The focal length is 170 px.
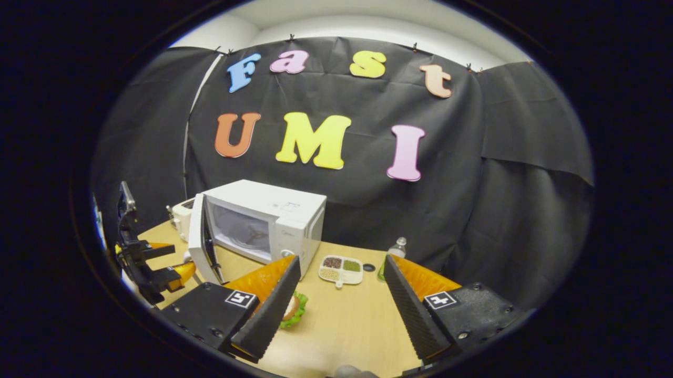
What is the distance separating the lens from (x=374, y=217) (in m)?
0.815

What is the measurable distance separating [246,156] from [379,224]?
0.834 metres

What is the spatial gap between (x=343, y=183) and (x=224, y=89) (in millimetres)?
1105

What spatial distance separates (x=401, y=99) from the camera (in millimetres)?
675

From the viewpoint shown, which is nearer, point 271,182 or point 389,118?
point 389,118

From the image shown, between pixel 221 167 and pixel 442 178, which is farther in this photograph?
pixel 221 167

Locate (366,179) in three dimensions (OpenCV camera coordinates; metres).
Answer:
(0.133, -0.075, 0.788)

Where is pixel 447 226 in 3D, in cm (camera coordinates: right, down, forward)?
(57.3, 19.6, 73.4)

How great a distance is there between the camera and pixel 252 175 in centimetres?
84.3

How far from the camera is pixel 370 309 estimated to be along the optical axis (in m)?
0.371

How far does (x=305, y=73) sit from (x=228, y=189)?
0.793 m

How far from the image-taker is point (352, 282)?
0.488m

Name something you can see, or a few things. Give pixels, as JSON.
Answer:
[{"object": "half-open microwave", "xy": [262, 223]}, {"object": "sandwich", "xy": [291, 309]}]

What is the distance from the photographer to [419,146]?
70.6cm

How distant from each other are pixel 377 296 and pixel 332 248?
1.084 ft

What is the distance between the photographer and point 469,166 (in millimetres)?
649

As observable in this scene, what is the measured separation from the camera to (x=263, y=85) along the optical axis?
0.699 metres

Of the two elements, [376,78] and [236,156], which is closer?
[376,78]
